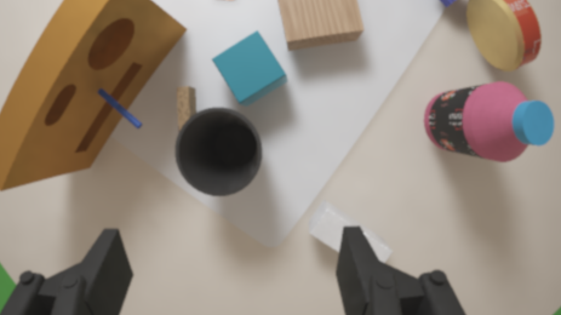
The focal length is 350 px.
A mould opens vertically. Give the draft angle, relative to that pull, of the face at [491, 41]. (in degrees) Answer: 0 degrees
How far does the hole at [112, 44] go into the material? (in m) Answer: 0.019 m
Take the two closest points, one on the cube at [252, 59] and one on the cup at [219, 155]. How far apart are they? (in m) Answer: 0.010 m
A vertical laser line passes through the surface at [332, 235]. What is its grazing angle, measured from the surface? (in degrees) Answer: 90 degrees
